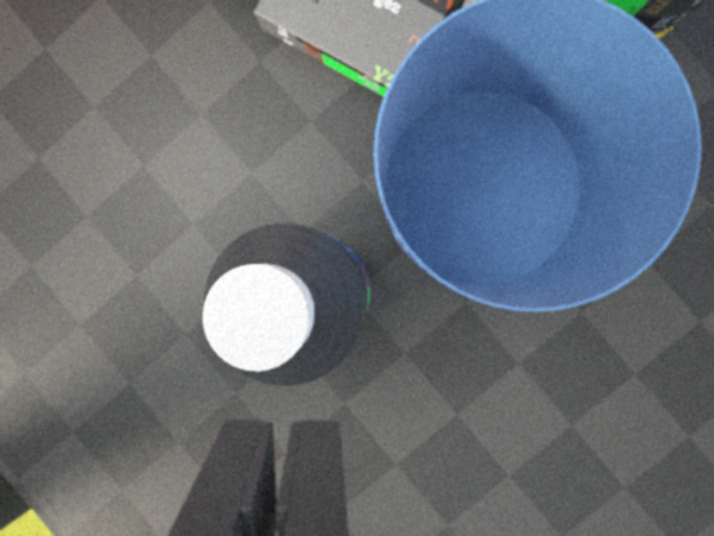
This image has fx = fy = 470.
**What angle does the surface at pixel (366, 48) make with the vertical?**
Around 90°.

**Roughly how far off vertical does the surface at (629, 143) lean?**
Around 2°.

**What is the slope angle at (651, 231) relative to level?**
Around 88°.

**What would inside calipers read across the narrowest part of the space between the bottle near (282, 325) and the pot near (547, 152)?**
Around 2 cm.

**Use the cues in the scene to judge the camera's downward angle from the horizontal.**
Around 87°.

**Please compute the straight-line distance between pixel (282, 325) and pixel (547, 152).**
Around 18 cm.

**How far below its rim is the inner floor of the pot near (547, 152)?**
Around 9 cm.

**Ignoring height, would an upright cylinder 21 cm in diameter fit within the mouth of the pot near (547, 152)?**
No.

